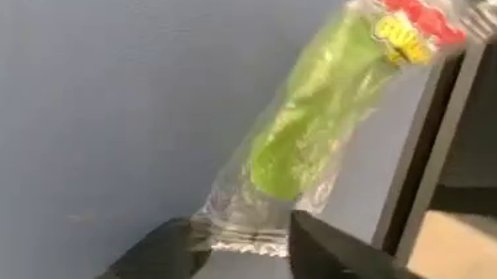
in-plane offset from the gripper axis to the green candy @ (323, 89) (mm; use signs: + is left and down): -20, -37
the green candy @ (323, 89) z distance from camera (mm): 99
